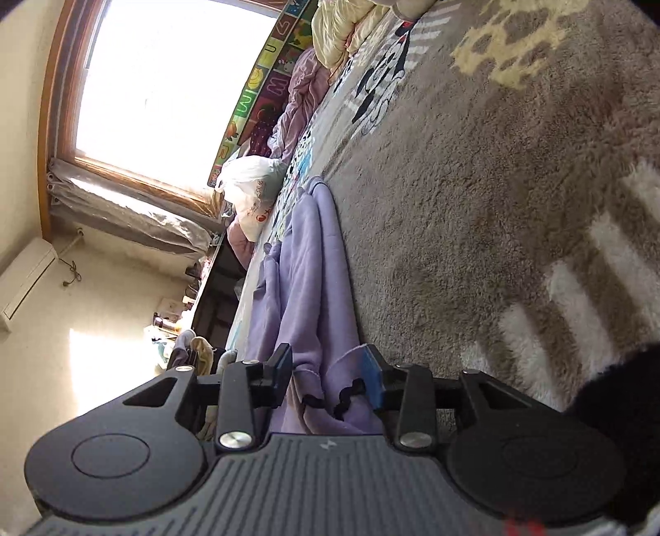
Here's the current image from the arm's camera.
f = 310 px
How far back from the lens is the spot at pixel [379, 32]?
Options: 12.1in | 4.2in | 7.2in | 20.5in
20.5in
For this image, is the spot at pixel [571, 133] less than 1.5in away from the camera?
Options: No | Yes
No
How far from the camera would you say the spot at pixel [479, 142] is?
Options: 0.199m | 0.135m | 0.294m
0.135m
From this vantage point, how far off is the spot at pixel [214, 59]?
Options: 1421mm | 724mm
1421mm
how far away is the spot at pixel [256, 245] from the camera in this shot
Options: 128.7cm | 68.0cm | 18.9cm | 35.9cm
128.7cm
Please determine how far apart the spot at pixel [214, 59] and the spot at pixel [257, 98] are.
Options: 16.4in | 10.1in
16.4in
